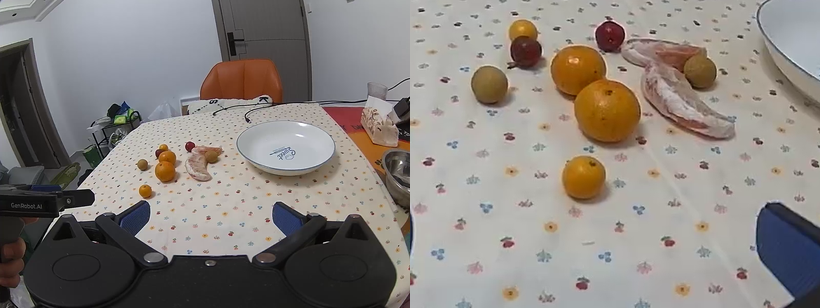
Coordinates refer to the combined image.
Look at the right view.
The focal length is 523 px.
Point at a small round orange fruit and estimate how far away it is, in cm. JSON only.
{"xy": [583, 176], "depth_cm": 29.6}
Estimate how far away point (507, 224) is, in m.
0.281
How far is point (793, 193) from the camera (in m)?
0.325
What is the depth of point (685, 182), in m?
0.325
